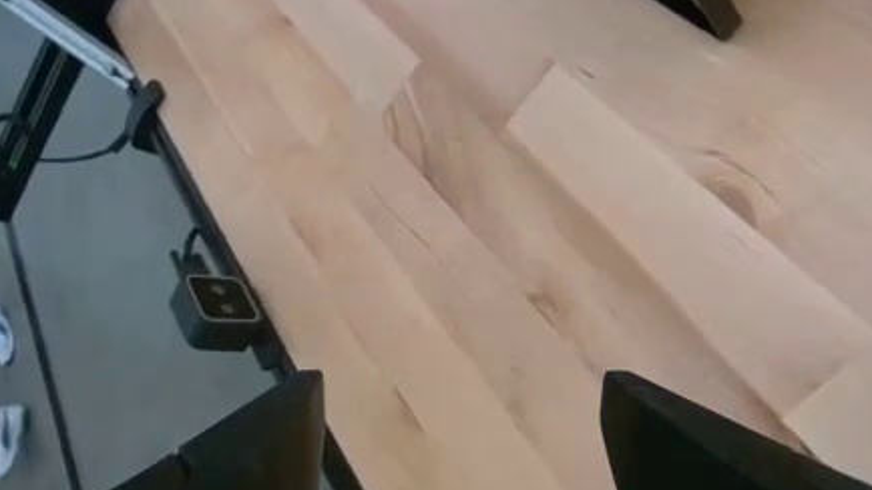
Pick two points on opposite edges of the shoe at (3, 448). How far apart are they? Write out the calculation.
Physical size ≈ 27.6 cm
Opposite edges: (3, 408), (3, 476)
Apparent size = 476 − 408 = 68 px
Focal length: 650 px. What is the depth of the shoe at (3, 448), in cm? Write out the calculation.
Depth = focal length × physical size ÷ apparent size = 650 × 27.6 ÷ 68 = 263.8 cm
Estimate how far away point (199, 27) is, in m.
0.560
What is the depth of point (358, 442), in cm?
38.3
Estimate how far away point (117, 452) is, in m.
2.080
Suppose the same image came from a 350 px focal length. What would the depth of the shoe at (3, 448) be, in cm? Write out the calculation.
Depth = focal length × physical size ÷ apparent size = 350 × 27.6 ÷ 68 = 142.1 cm
